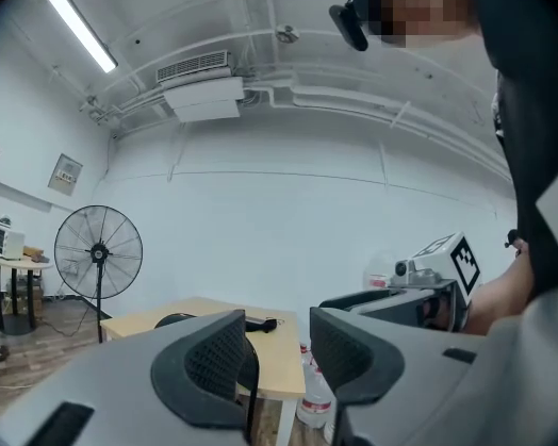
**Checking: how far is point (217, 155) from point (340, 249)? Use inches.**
73.0 in

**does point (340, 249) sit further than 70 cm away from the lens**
yes

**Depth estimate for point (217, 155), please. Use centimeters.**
194.4 cm

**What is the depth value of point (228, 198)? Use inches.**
69.8 in

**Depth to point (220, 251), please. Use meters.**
1.619 m

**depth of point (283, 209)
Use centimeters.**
170.5 cm

